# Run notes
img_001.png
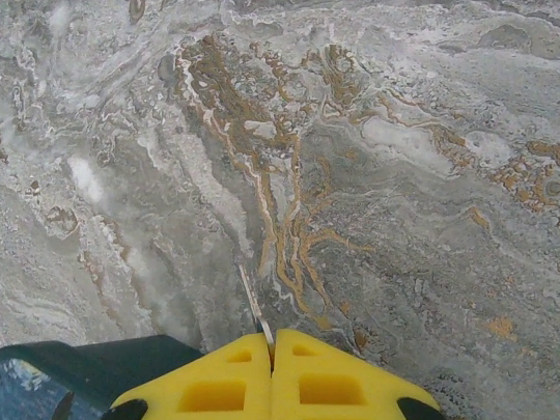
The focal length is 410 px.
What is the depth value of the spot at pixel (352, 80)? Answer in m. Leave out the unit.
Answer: 0.177
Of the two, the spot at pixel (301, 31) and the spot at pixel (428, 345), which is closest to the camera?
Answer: spot at pixel (428, 345)
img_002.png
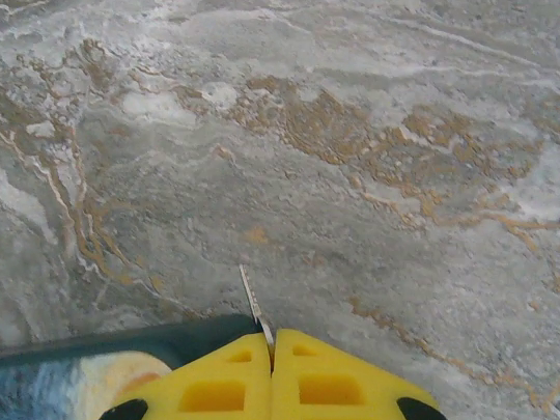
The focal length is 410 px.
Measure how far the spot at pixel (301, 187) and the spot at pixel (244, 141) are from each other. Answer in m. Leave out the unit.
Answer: 0.032
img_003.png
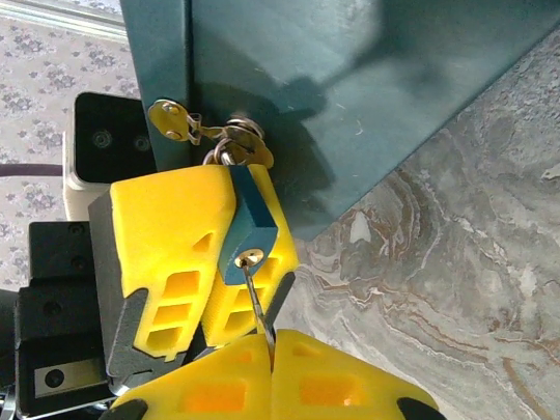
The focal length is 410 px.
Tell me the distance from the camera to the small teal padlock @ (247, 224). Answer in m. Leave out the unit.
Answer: 0.102
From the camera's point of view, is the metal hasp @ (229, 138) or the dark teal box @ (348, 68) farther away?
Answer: metal hasp
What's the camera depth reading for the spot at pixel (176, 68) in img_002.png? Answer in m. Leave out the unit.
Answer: 0.186
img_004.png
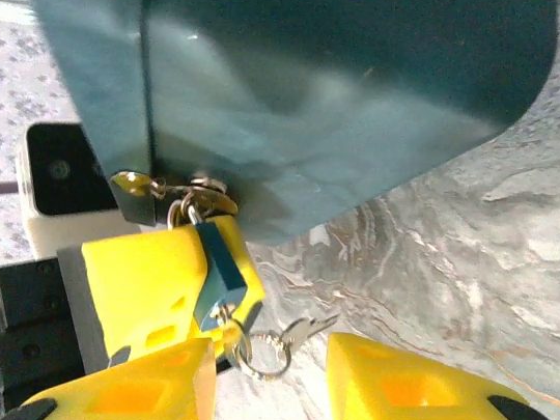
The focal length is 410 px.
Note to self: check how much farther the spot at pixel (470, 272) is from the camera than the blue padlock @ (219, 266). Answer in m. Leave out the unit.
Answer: 0.028
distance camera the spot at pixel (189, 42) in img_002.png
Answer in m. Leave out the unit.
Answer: 0.186
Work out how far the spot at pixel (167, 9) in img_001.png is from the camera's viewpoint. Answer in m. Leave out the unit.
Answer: 0.216
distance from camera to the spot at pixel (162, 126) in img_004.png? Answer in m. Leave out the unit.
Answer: 0.082
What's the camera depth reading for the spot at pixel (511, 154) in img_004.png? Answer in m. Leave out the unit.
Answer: 0.126
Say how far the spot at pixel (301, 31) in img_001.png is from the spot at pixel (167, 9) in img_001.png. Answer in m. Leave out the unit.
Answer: 0.080
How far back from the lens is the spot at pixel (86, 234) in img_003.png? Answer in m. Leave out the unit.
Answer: 0.157
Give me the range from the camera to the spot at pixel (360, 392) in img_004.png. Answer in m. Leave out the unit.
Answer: 0.067
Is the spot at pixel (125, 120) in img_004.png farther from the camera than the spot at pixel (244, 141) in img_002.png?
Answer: no
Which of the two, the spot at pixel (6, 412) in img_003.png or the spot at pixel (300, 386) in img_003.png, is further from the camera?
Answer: spot at pixel (6, 412) in img_003.png
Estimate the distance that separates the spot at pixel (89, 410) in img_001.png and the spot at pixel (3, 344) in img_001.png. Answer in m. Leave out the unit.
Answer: 0.140
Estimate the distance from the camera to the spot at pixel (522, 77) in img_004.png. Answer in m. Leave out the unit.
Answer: 0.062
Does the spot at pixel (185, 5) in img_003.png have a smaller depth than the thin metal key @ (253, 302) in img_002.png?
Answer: yes
